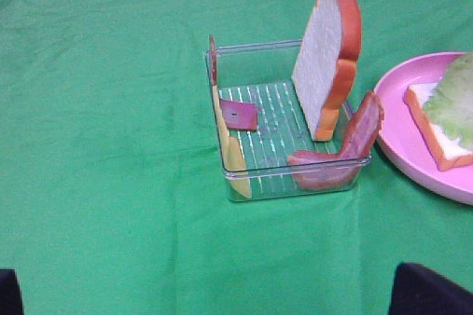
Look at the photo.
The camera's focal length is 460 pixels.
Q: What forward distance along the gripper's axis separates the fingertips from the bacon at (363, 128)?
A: about 29.9 centimetres
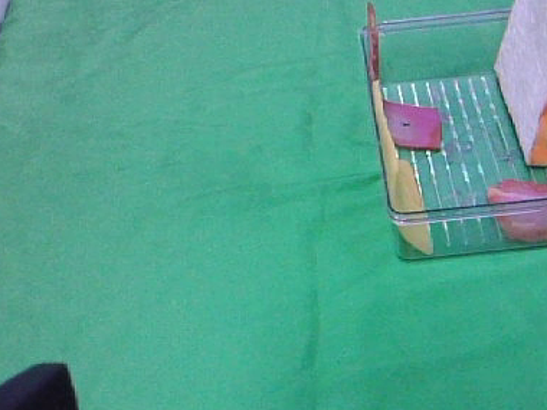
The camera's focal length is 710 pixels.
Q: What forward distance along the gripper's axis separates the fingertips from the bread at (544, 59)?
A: about 35.2 centimetres
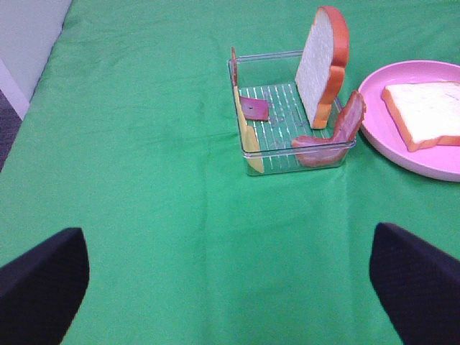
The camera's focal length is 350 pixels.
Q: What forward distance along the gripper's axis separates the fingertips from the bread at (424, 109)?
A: about 35.3 centimetres
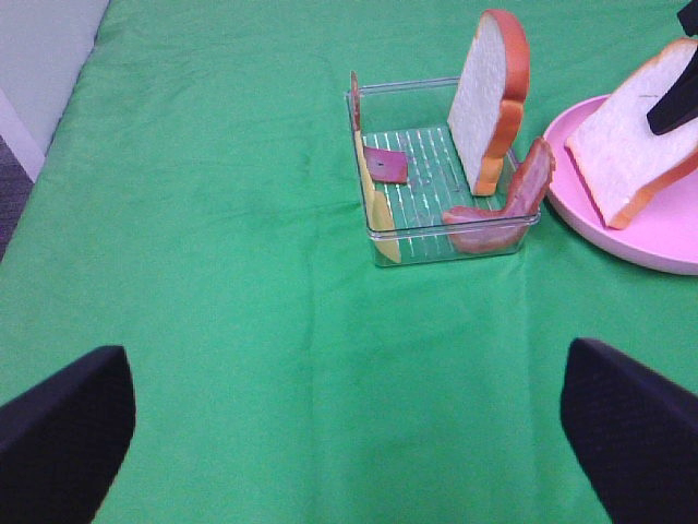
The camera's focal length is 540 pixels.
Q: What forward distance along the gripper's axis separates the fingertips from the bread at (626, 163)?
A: about 33.0 centimetres
